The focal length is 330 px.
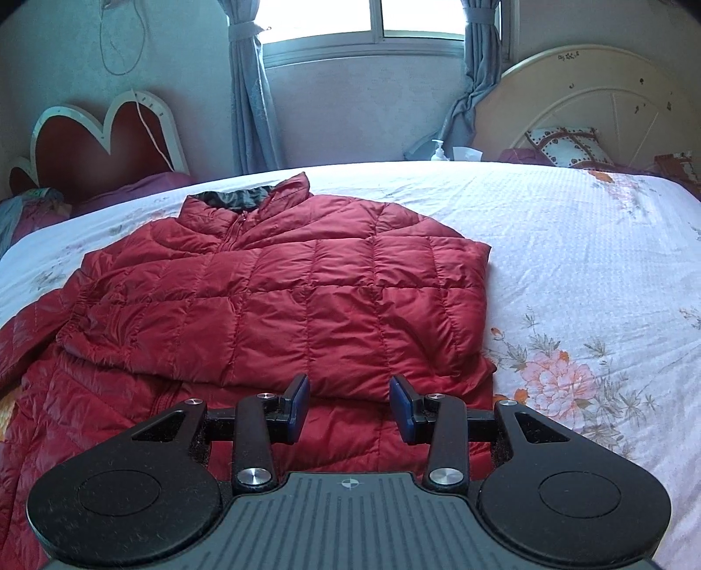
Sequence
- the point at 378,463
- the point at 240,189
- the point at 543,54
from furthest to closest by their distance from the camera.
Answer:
the point at 543,54 > the point at 240,189 > the point at 378,463

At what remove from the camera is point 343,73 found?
3.407 ft

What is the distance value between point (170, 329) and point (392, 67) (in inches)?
49.38

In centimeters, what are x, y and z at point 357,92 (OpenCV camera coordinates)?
(3.4, -83.0, 109.3)

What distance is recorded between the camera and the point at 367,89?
108.5 cm

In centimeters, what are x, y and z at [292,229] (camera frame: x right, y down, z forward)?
(-6.0, -7.8, 33.6)

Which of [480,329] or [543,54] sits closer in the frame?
[480,329]

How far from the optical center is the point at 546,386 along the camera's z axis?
207 millimetres

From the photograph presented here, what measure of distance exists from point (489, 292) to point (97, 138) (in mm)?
1713

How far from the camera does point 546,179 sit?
439mm

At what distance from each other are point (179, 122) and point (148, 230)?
3.706 ft

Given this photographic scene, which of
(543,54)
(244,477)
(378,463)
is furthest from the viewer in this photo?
(543,54)

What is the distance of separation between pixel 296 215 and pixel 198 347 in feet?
0.616

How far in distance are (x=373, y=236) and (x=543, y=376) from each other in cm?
19.9

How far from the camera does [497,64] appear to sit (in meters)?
0.876

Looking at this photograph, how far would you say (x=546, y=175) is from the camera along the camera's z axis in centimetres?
45.1

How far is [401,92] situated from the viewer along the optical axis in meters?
1.084

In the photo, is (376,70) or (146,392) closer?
(146,392)

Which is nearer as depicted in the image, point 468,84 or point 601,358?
point 601,358

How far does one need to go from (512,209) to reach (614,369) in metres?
0.247

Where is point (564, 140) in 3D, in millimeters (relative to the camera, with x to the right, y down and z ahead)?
(877, -663, 992)

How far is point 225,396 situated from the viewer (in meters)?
0.198

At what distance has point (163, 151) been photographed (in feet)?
3.789
